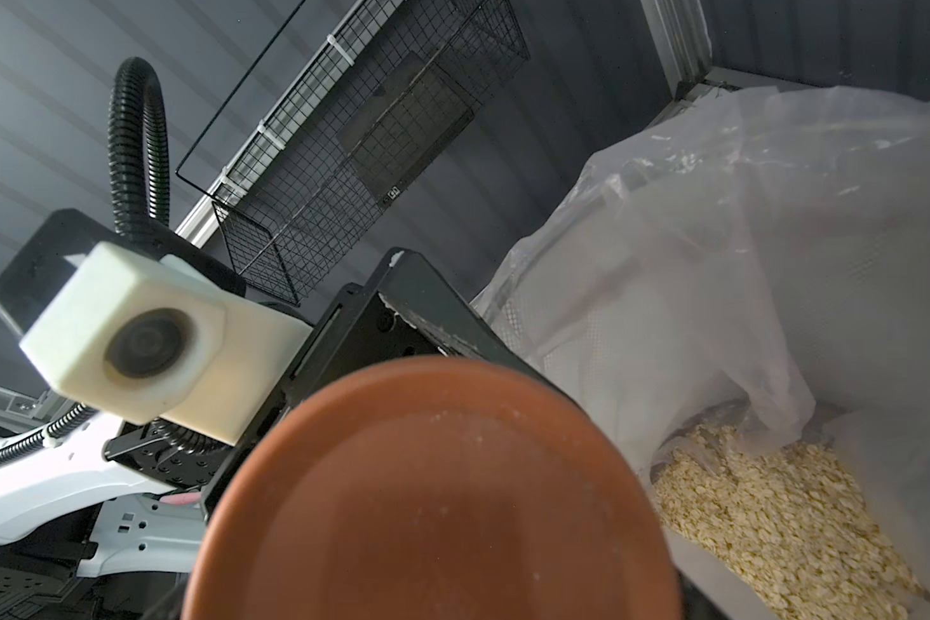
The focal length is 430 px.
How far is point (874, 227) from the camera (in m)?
0.18
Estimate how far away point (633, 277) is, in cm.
25.9
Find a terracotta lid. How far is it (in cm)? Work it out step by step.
Location: (436, 565)
Endpoints: (206, 536), (661, 534)
Size in the image = sqrt((661 - 206)^2 + (536 - 534)^2) = 455 px
Physical size: about 7.1 cm
Distance from the camera = focal length * physical size / size in the image = 430 * 7.1 / 455 = 6.7 cm
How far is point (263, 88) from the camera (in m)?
0.50
